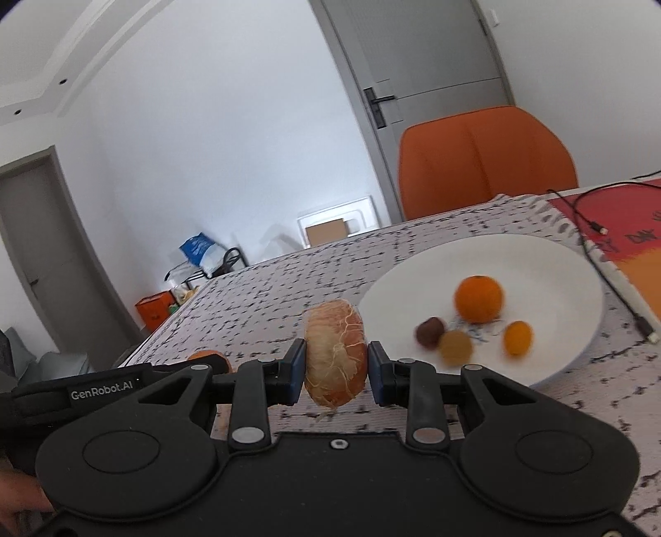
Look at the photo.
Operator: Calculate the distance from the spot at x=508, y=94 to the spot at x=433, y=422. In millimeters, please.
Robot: 1811 millimeters
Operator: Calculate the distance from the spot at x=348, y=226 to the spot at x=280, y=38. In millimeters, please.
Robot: 1208 millimeters
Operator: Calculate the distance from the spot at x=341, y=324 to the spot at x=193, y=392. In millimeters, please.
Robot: 73 millimeters
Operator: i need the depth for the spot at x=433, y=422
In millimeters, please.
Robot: 62 millimeters
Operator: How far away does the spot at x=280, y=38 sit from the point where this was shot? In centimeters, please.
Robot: 135.4 centimeters
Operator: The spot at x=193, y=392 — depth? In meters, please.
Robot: 0.071 meters
